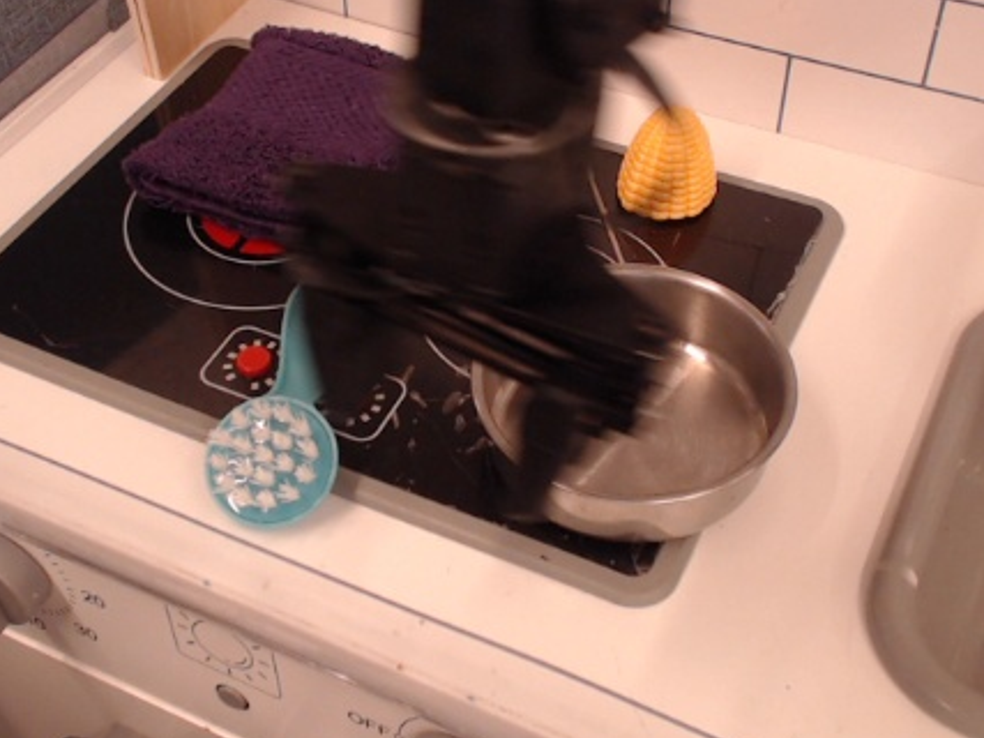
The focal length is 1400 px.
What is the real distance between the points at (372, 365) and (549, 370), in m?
0.066
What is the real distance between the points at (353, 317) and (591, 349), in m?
0.064
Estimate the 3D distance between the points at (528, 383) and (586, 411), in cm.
1.6
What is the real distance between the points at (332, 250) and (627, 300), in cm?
7.3
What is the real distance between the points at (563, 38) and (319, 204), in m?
0.088
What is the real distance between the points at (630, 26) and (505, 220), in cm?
4.7
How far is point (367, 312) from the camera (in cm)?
34.9
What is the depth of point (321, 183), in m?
0.329
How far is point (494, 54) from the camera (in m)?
0.263
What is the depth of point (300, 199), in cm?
32.5
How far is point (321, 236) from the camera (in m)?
0.332
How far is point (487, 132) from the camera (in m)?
0.274
